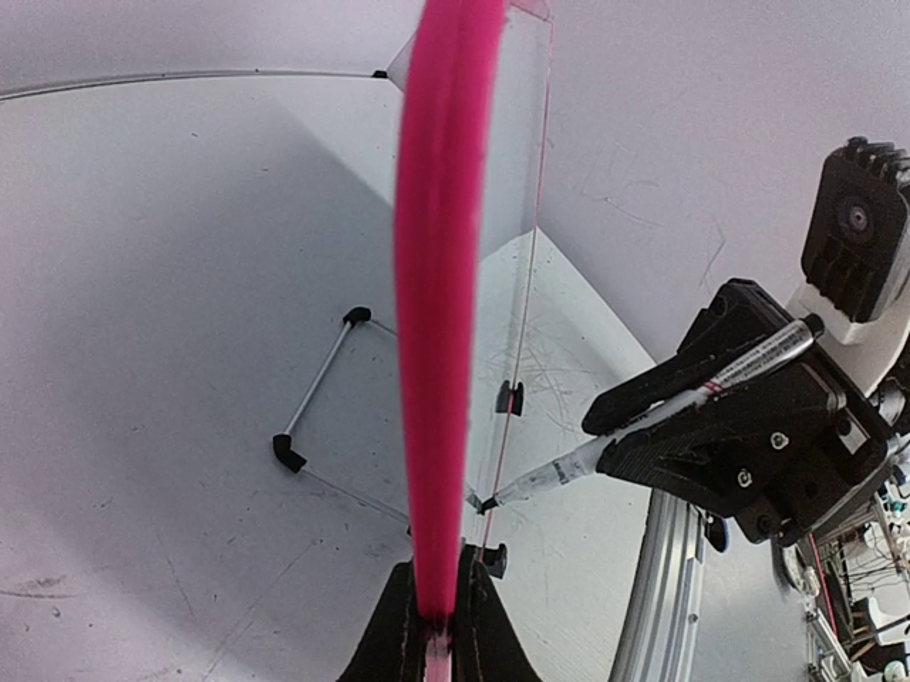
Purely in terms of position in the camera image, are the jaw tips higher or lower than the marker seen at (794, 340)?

The jaw tips are lower in the camera image.

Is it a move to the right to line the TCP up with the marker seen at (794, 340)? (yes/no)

yes

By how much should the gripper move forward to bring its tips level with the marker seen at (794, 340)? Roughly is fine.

6 cm forward.

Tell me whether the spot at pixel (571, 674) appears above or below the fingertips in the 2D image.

The spot at pixel (571, 674) appears below the fingertips in the 2D image.

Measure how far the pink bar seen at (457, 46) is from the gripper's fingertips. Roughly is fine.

About 10 cm from the pink bar seen at (457, 46).

